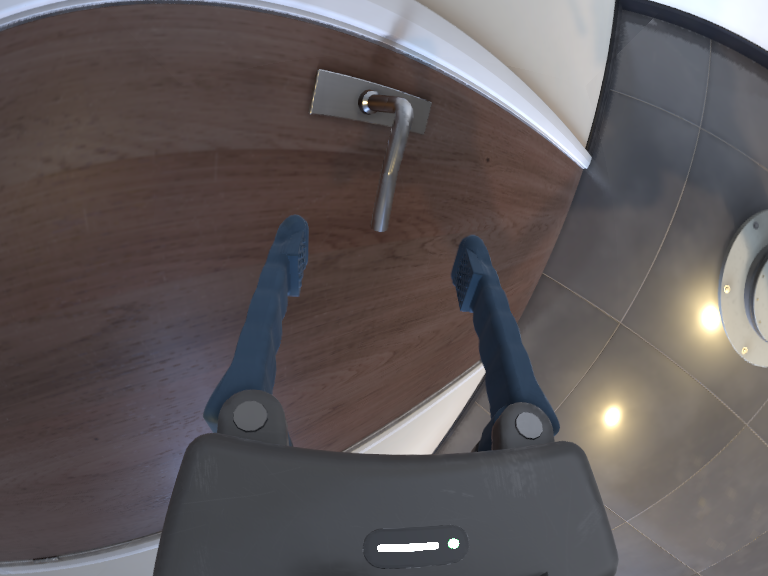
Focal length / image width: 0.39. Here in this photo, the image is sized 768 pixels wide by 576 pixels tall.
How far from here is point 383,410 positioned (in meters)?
0.684

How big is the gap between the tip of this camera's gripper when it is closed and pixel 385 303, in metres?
0.277

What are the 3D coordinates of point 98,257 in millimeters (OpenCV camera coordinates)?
(-222, -24, 155)

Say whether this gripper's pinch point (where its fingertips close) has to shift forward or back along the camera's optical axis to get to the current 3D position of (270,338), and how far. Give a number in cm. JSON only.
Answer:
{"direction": "back", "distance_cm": 8.0}

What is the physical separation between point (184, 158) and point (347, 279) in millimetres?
235

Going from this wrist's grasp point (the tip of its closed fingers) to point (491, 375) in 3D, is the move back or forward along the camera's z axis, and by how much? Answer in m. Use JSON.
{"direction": "back", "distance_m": 0.068}

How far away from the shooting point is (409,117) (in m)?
0.215

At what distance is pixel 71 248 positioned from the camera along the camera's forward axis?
13.4cm

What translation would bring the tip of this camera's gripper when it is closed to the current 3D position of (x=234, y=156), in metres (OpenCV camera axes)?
(-0.118, -0.082, 0.025)

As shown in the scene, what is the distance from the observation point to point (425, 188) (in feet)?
1.224

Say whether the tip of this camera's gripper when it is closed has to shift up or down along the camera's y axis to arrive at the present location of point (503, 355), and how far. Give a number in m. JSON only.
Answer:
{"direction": "down", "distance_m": 0.048}

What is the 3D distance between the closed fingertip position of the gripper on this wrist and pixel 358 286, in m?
0.215

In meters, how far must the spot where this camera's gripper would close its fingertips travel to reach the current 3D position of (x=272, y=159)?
0.136

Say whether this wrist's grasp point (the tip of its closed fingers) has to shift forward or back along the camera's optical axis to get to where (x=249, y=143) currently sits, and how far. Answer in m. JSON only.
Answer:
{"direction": "forward", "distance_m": 0.028}

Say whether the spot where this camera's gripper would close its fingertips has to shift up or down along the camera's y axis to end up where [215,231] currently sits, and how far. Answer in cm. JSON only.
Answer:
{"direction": "up", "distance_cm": 2.5}

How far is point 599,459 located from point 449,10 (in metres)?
1.636

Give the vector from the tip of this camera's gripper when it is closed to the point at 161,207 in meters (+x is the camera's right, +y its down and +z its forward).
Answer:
(-0.171, -0.039, 0.004)

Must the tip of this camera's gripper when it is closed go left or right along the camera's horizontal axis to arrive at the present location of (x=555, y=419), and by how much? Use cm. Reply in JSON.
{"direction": "right", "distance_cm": 5.5}

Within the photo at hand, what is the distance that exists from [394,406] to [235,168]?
0.666 meters

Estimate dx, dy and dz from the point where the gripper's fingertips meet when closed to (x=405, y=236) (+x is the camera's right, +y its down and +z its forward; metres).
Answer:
(0.029, -0.047, 0.222)
